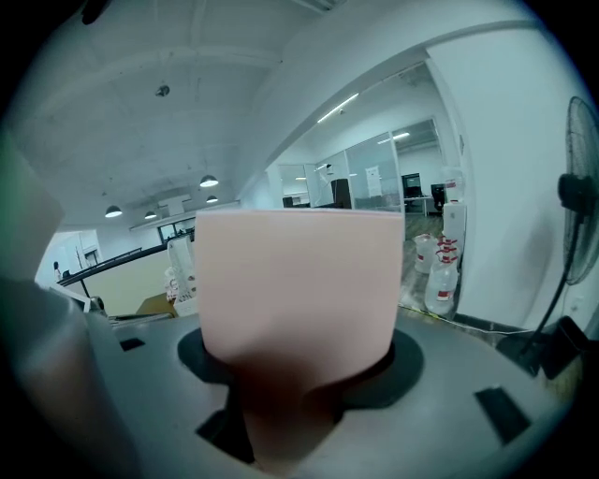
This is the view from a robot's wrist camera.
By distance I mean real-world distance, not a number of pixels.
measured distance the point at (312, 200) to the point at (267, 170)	1.65 m
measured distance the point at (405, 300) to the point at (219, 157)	6.04 m
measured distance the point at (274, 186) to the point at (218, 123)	2.19 m
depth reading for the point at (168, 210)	4.60 m
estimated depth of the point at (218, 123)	2.61 m
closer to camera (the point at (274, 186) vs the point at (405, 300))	the point at (405, 300)
